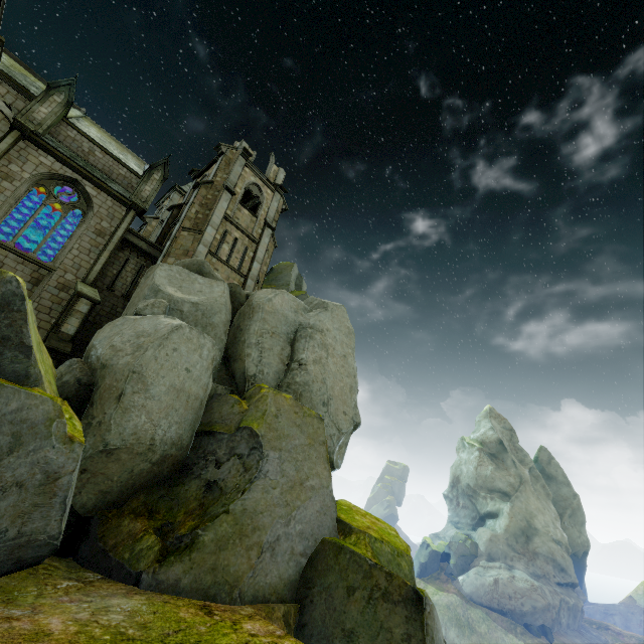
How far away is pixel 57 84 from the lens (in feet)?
60.6

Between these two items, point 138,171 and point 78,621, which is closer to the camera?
point 78,621

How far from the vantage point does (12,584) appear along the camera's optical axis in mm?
6727

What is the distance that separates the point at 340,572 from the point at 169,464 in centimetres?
647

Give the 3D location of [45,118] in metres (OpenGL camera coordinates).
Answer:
(-15.32, 11.30, -17.86)

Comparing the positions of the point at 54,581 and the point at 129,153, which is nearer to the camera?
the point at 54,581

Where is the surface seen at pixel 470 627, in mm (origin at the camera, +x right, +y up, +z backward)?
(15845, -32603, -34375)

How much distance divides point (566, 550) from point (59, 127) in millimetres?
70385

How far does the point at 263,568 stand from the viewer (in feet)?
29.9

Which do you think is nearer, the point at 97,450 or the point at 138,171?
the point at 97,450

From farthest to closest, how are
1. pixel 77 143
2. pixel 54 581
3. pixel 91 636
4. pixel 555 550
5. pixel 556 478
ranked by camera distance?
pixel 556 478 > pixel 555 550 > pixel 77 143 > pixel 54 581 > pixel 91 636

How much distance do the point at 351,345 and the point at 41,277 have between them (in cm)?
1785

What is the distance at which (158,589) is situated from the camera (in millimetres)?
8000

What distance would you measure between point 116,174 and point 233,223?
881 centimetres

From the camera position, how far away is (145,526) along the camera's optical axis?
9.34 meters

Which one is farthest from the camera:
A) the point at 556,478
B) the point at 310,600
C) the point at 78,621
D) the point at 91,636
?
the point at 556,478

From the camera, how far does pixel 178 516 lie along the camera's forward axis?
32.6 ft

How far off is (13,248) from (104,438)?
12927 mm

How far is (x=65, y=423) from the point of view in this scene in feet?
23.6

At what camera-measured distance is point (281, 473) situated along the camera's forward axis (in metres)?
11.1

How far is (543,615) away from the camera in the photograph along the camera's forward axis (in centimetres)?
3456

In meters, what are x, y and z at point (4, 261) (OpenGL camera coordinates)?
(-15.55, 2.98, -15.77)

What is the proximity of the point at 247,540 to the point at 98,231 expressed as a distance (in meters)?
18.7
